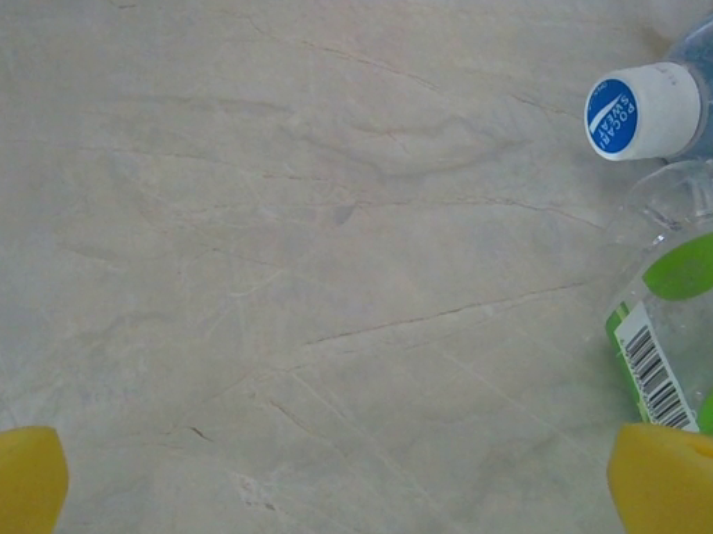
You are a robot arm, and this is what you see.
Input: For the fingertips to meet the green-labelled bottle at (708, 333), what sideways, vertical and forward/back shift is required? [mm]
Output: right: 82 mm, up: 3 mm, forward: 31 mm
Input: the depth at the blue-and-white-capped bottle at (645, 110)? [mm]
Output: 170 mm
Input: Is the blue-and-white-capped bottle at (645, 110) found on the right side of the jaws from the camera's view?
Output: yes
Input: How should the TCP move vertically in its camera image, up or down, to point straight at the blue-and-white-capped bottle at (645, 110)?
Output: up
